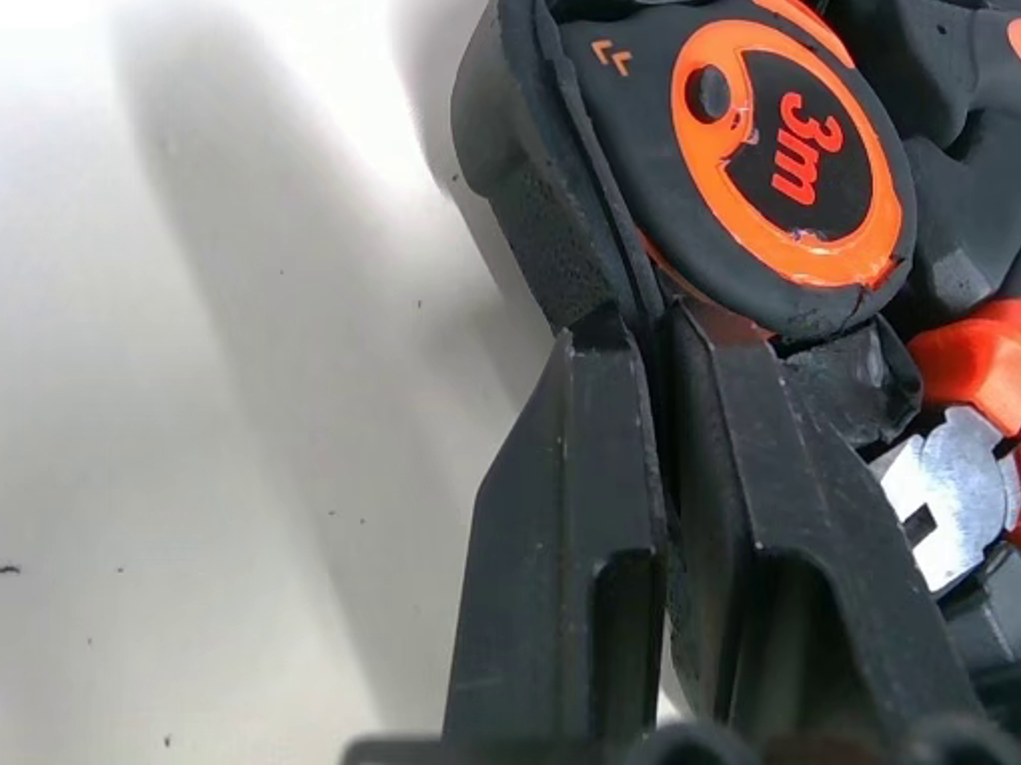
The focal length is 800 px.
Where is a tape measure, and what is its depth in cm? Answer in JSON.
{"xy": [751, 145], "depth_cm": 11.2}
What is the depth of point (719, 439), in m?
0.068
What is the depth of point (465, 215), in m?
0.129
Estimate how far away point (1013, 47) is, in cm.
15.2
